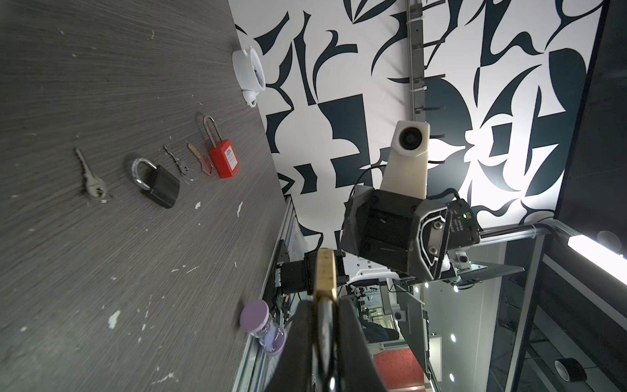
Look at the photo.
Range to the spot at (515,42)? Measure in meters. 0.559m.
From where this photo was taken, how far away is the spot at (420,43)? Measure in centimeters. 55.2cm.
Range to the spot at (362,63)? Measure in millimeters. 600mm.
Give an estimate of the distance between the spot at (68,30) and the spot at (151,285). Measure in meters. 0.200m.
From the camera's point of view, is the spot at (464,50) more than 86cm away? No.
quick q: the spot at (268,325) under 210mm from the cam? No.
